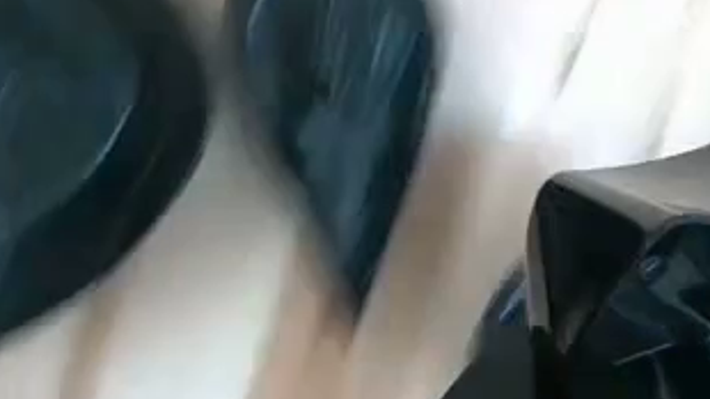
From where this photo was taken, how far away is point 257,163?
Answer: 0.190 m.
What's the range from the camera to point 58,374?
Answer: 0.189 m.
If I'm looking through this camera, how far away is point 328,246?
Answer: 0.172 m.
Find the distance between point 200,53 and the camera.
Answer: 0.180 m.
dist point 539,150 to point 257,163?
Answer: 0.074 m.
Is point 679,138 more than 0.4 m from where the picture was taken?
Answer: No.
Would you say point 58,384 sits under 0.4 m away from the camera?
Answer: Yes.
